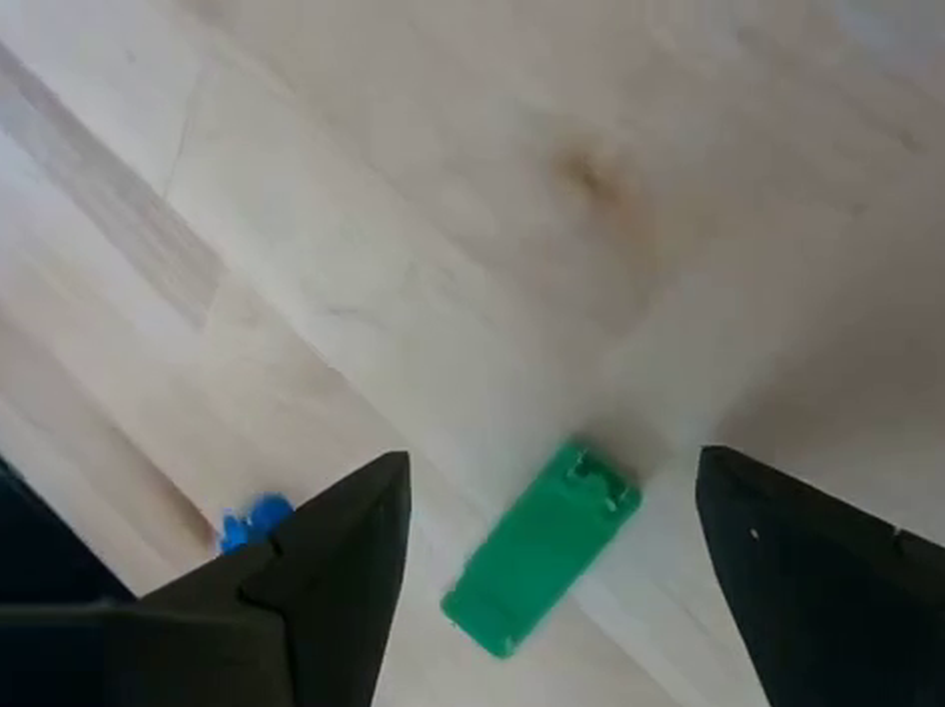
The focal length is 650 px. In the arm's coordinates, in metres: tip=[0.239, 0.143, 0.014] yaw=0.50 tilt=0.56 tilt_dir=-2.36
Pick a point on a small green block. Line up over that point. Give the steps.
Small green block: pixel (542, 550)
Spot straight below the gripper: (577, 442)
Gap right in the image ≈ 0.000 m
Gap up in the image ≈ -0.017 m
Image right, in the arm's axes = (cos(yaw), sin(yaw)) = (cos(0.50), sin(0.50)) = (0.878, 0.479)
Image up, in the arm's axes = (-sin(yaw), cos(yaw)) = (-0.479, 0.878)
Move = gap right · image right + gap up · image up = 0.000 · (0.878, 0.479) + (-0.017) · (-0.479, 0.878) = (0.008, -0.015) m
New position = tip + move = (0.239, 0.143) + (0.008, -0.015) = (0.247, 0.128) m
Length of the move = √(0.008² + (-0.015)²) = 0.017 m
Lined up before moving (within 0.02 m)? 0.017 < 0.02, so yes
